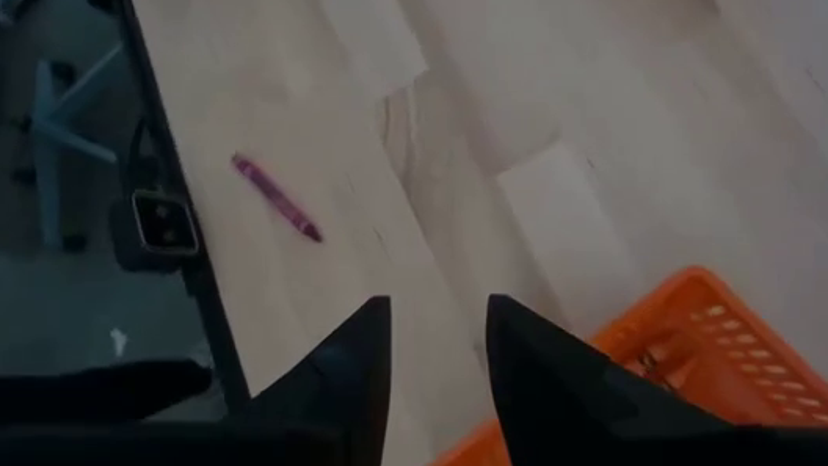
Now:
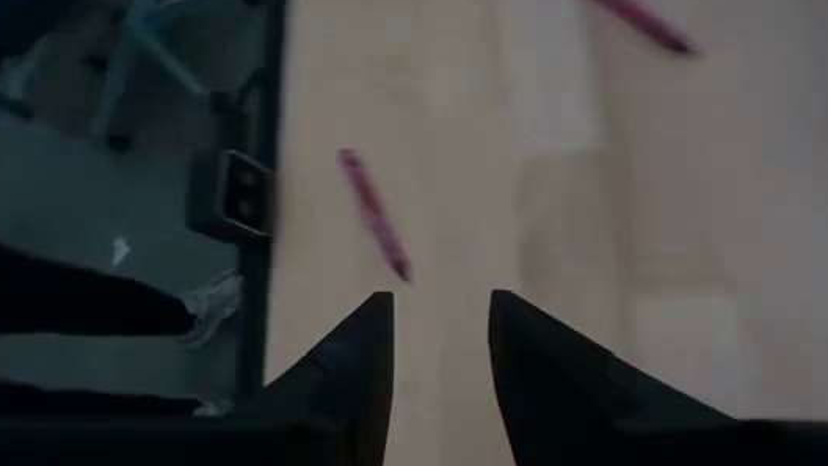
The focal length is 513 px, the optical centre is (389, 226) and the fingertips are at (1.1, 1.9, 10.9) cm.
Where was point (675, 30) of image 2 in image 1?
out of view
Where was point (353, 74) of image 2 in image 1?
[219, 89]
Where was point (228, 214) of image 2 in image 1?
[152, 243]
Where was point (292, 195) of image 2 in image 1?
[209, 213]
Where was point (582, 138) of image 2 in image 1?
[417, 64]
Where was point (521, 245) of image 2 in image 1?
[398, 170]
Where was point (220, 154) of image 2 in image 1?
[131, 200]
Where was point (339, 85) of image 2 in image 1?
[212, 103]
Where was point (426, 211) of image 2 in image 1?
[315, 177]
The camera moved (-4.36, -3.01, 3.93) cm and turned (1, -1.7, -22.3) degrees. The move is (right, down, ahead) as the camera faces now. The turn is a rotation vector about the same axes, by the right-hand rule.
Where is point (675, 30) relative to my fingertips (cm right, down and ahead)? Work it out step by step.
Match in image 1: out of view, so can't triangulate
Depth ~ 27.0 cm
Right of the camera ~ 15.2 cm
Down from the camera ~ -10.5 cm
Offset = (right, down, depth) - fingertips = (15.2, -10.5, 27.0) - (1.1, 1.9, 10.9) = (14.1, -12.4, 16.1) cm
Between the fingers? no
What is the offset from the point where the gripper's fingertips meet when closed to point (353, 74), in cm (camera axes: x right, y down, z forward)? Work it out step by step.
Match in image 1: (219, 89)
Lens distortion: small
Without the rotation = (219, 89) rotated by (-1, 1.7, 22.3) degrees = (298, 49)
Parallax in x = 298 - 353 = -55 px
Pixels from centre = 298 - 389 = -91 px
Depth = (focal length * move right - pixels from centre * move ahead) / parallax = (513 * (-4.36) - (-91) * 3.93) / (-55) = (-2236.68 - (-357.63)) / (-55) = -1879.05 / (-55) = 34.2 cm
Right of the camera = (x - centre x) * depth / focal length = (353 - 389) * 34.2 / 513 = -2.4 cm
Down from the camera = (y - centre y) * depth / focal length = (74 - 226) * 34.2 / 513 = -10.1 cm
Offset = (right, down, depth) - fingertips = (-2.4, -10.1, 34.2) - (1.1, 1.9, 10.9) = (-3.5, -12.0, 23.3) cm
Between the fingers? no
